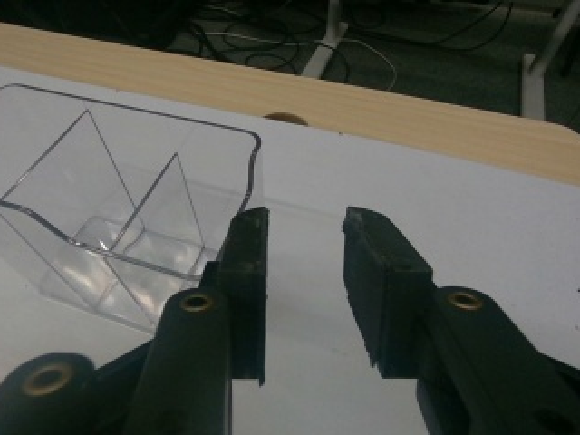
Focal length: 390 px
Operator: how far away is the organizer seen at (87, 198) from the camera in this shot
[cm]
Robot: Estimated at 22 centimetres.
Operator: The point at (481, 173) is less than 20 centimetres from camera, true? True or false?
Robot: False.
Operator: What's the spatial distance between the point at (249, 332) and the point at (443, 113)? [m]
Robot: Roughly 0.33 metres in a straight line.
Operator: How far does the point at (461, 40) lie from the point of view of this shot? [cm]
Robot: Close to 156 centimetres.
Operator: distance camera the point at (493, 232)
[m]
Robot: Around 0.25 metres.
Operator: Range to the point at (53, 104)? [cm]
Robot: 18 centimetres.
